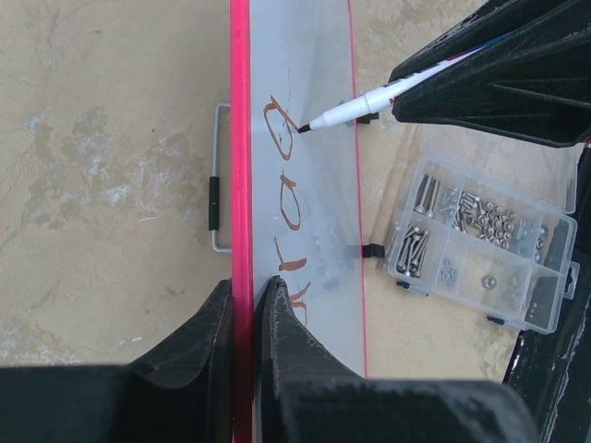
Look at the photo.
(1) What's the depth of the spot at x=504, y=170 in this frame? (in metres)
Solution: Estimated at 0.486 metres.
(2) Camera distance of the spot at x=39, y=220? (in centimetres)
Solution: Estimated at 35.4 centimetres.
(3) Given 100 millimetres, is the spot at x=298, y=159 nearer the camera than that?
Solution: no
